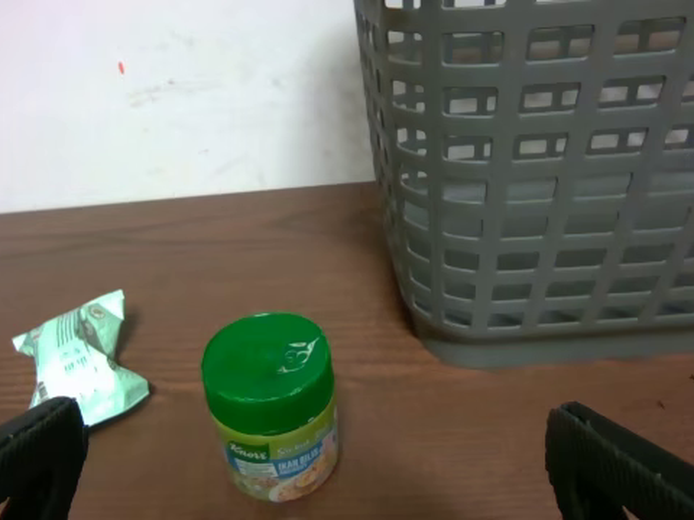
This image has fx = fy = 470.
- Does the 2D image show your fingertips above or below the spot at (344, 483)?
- above
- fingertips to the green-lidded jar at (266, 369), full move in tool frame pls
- 2.3 cm left, 7.5 cm down, 11.0 cm forward
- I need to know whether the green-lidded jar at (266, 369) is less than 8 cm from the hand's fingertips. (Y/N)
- N
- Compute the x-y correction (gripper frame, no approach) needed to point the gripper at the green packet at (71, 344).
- 16.1 cm left, 11.3 cm down
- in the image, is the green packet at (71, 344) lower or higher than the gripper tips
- higher
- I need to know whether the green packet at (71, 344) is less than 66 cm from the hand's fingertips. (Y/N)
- Y
